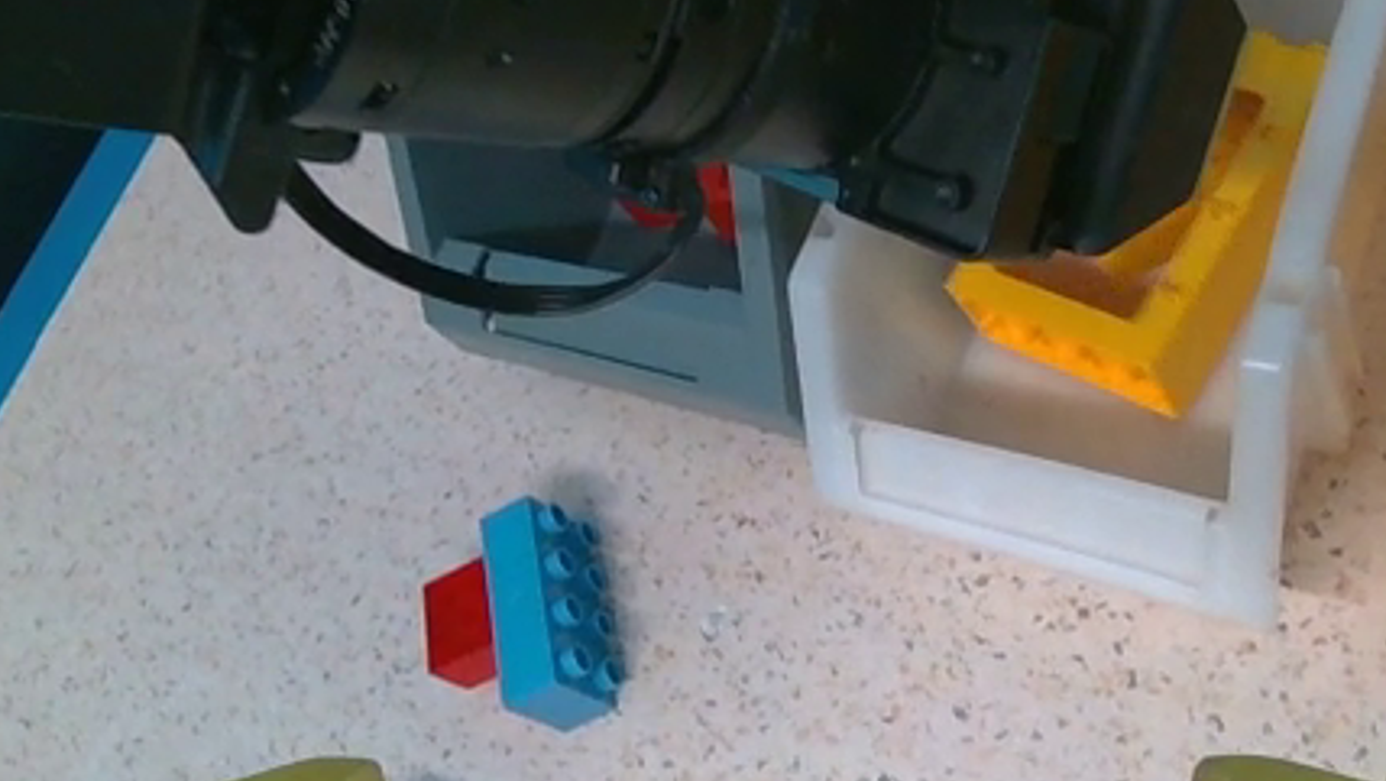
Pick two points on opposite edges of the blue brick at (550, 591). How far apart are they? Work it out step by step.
Actual size ≈ 6.6 cm
Edge pixels: (539, 504), (567, 726)
Apparent size = √((567 − 539)² + (726 − 504)²) = 224 px
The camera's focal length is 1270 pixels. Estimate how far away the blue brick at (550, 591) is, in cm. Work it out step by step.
Depth = focal length × actual size / apparent size = 1270 × 6.6 / 224 = 37.4 cm
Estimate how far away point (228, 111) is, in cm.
14.8
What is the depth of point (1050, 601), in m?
0.328
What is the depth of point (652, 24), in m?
0.172
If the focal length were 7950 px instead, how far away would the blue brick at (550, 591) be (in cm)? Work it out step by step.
Depth = focal length × actual size / apparent size = 7950 × 6.6 / 224 = 234.2 cm
